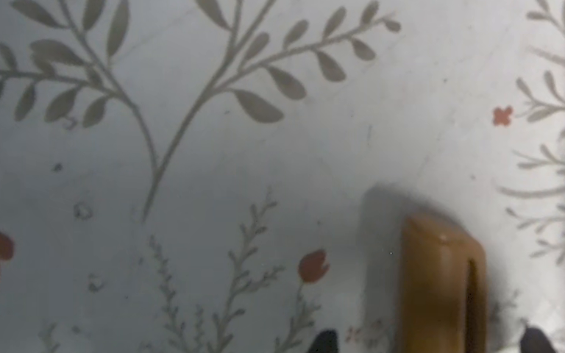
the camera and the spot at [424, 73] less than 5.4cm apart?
No
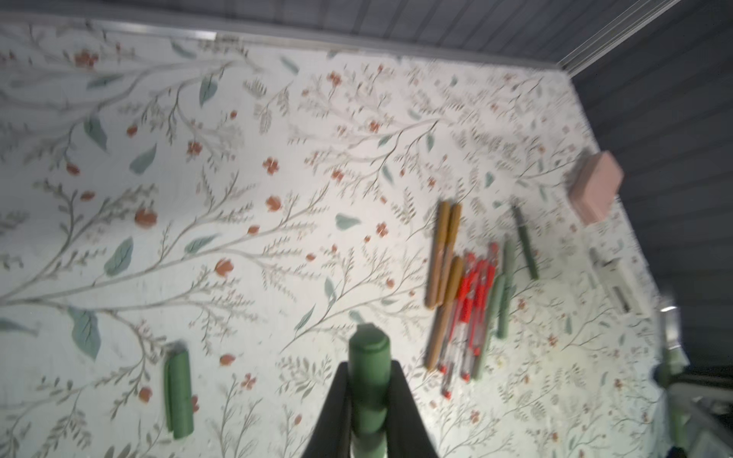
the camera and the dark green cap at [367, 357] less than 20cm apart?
Yes
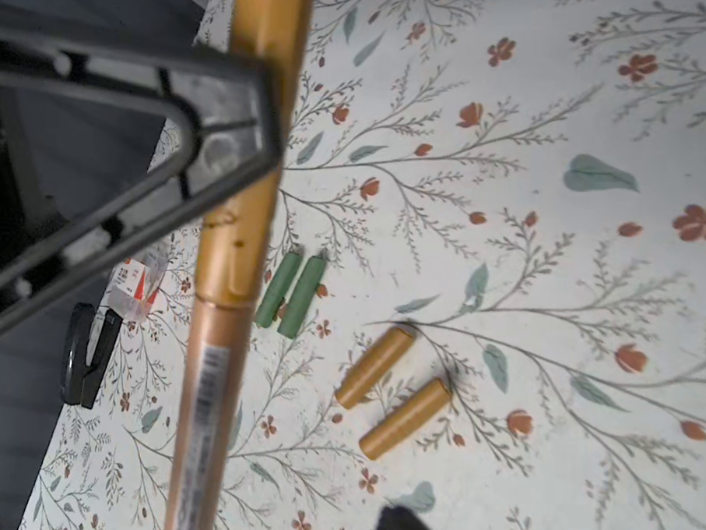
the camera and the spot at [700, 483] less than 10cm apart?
No
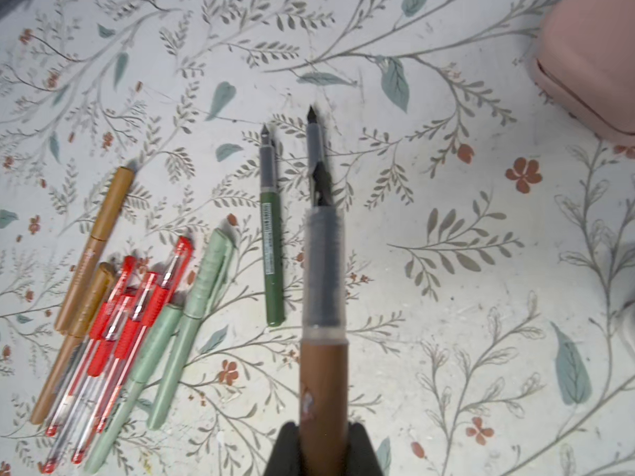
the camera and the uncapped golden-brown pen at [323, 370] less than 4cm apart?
No
